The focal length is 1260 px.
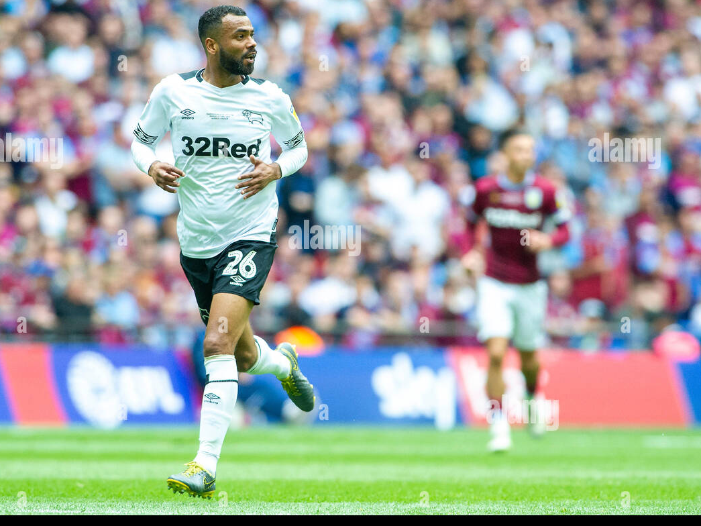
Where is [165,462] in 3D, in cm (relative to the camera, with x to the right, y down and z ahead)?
(-162, 174, 1097)

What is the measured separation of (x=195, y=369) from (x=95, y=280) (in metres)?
2.11

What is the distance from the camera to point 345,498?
26.7 ft

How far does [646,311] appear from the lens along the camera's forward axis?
19.8m

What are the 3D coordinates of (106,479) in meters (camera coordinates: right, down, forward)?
(-1.79, 1.59, 9.19)

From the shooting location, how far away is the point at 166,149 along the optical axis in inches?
732

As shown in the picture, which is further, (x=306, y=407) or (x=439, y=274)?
(x=439, y=274)

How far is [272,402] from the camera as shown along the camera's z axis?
17.6 m

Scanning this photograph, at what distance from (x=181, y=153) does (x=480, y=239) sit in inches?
241

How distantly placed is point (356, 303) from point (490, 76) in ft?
19.9

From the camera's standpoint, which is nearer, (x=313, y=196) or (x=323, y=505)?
(x=323, y=505)

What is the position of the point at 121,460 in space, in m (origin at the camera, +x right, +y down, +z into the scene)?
(-2.05, 1.77, 11.25)

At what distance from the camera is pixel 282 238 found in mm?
19001

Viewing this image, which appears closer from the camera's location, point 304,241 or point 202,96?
point 202,96

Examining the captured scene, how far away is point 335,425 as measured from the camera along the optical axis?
17784 millimetres

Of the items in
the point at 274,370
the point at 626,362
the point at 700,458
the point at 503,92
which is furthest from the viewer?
the point at 503,92

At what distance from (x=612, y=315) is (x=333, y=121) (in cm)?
542

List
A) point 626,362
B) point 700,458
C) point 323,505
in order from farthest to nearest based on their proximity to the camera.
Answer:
point 626,362
point 700,458
point 323,505

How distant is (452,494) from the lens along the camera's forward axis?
27.6 ft

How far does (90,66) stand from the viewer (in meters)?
19.9

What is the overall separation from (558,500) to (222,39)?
12.0ft

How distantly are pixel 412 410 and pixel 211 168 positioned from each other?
10191 mm

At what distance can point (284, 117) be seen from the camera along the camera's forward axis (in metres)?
8.54
